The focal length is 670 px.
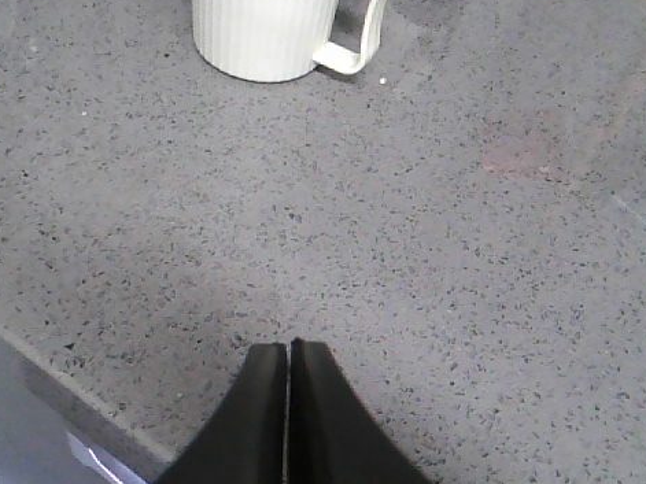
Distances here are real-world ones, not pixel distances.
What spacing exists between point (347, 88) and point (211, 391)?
194mm

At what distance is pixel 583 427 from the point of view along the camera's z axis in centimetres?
26.3

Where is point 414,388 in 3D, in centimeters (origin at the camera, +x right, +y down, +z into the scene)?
(3.5, 5.6, 26.0)

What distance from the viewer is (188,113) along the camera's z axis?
0.337m

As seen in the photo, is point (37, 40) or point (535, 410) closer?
point (535, 410)

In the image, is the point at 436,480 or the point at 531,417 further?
the point at 531,417

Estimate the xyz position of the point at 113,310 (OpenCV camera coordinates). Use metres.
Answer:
(-0.082, 0.027, 0.260)

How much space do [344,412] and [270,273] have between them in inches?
7.75

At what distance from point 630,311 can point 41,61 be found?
30.7 cm

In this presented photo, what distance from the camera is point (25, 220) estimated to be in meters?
0.280

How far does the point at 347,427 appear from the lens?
8.4 centimetres

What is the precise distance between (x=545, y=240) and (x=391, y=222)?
0.072m

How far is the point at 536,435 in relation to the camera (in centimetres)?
25.7

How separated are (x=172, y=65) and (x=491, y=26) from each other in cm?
20.5

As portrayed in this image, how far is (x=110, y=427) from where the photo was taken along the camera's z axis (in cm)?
23.5

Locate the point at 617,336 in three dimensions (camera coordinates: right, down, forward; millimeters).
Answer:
(123, 40, 293)

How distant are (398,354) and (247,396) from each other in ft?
0.594

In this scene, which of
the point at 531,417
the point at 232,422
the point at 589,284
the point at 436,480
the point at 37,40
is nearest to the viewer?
the point at 232,422

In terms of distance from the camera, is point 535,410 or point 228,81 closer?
point 535,410

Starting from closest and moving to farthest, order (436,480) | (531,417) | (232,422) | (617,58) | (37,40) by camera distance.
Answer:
(232,422), (436,480), (531,417), (37,40), (617,58)

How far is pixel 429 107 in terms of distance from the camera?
371 millimetres

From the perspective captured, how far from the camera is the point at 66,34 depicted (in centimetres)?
36.0

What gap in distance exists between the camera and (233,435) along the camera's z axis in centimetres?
8.3
